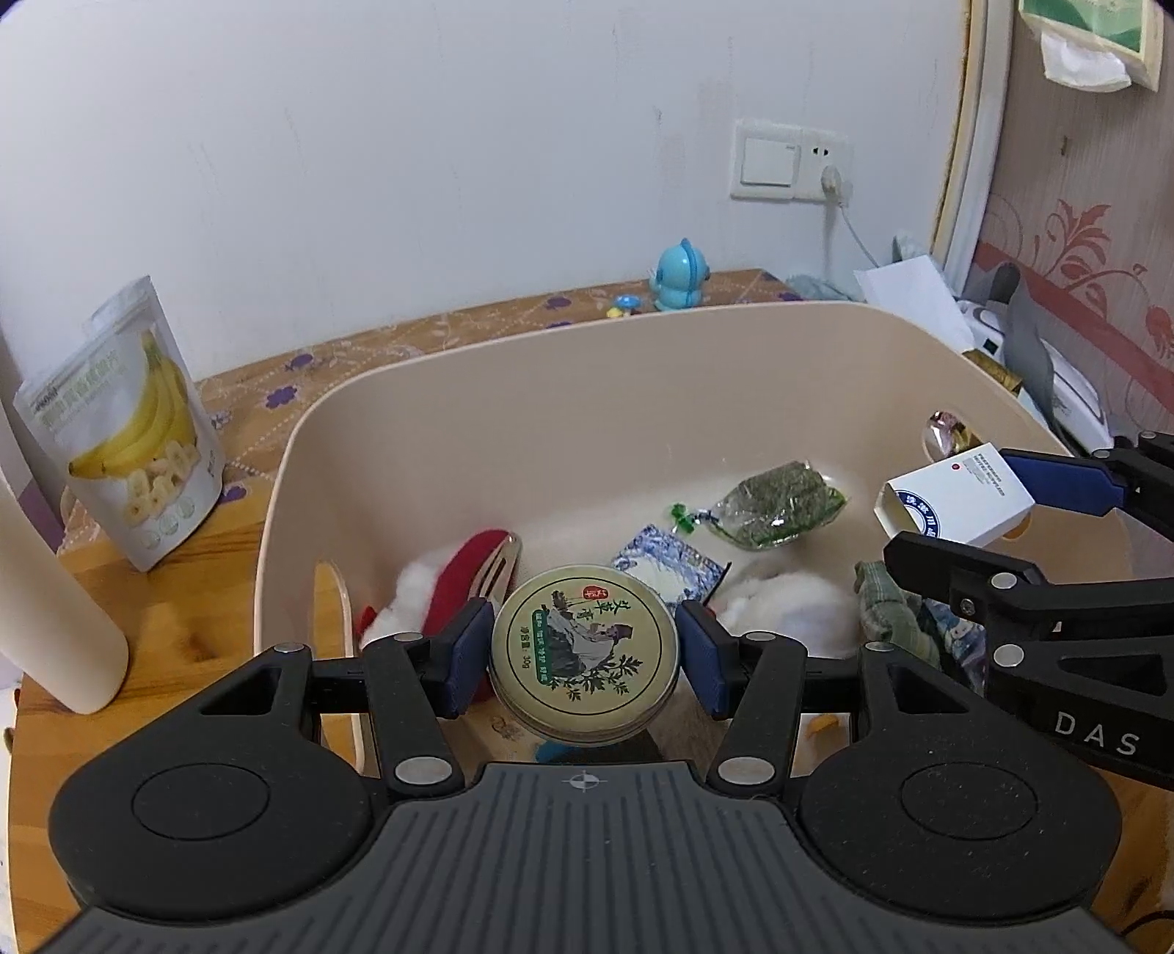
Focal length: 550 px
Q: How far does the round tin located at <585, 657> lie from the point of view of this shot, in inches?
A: 5.0 in, roughly.
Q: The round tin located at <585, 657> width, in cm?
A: Best guess: 4.6 cm.
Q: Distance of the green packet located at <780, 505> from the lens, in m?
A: Roughly 0.268 m.
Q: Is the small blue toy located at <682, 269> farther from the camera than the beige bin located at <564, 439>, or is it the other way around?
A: The small blue toy is further.
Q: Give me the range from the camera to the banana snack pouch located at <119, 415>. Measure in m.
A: 0.228 m from the camera.
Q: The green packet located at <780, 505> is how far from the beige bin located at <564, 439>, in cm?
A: Roughly 11.5 cm.
